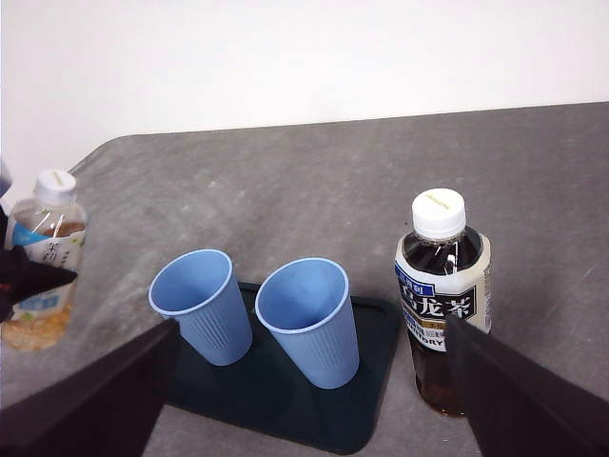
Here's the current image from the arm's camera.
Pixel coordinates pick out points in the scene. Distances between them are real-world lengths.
Q: need distance the point at <28, 203> to the point at <453, 26>
A: Just about 59.9 centimetres.
Q: Depth of the point at <42, 83> from the viewer?
A: 97.1 centimetres or so.
Q: Point to the oolong bottle, then give the depth in centimeters.
A: <442, 299>, 26.7 centimetres
